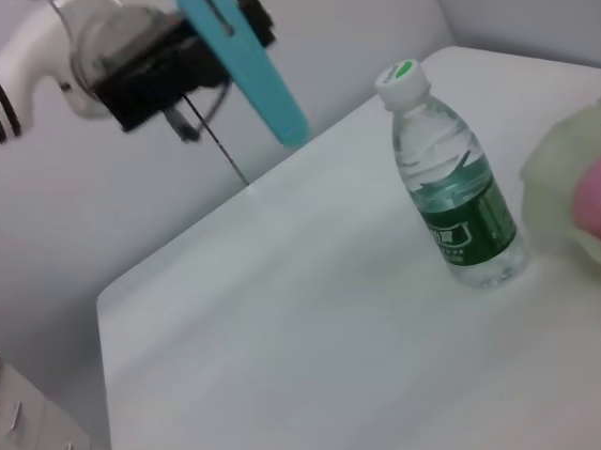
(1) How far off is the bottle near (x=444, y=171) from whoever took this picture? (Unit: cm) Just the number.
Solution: 43.2
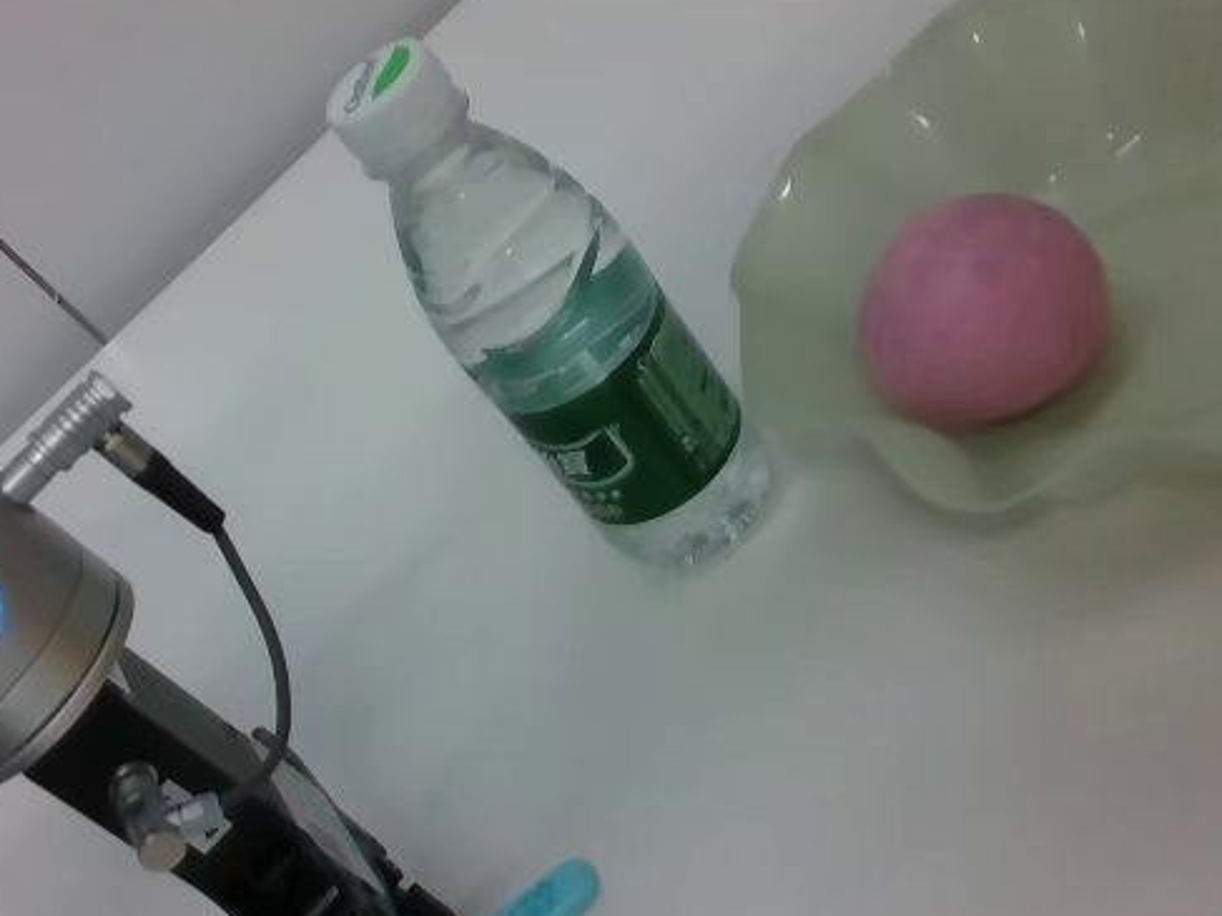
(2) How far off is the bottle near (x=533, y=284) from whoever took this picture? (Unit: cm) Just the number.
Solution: 39.8
